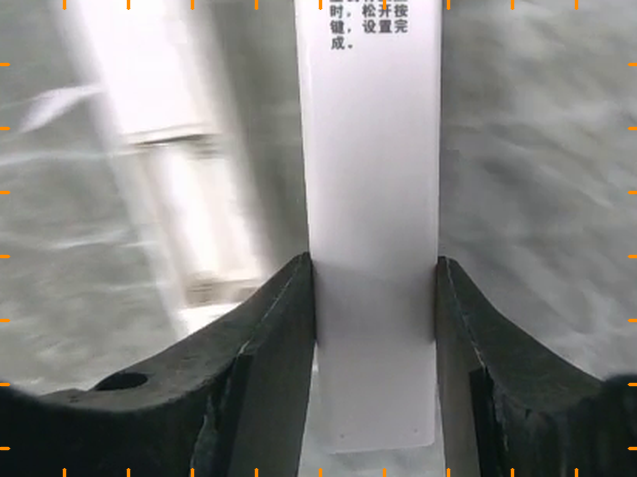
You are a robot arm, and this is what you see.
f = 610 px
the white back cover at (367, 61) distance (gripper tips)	0.05 meters.
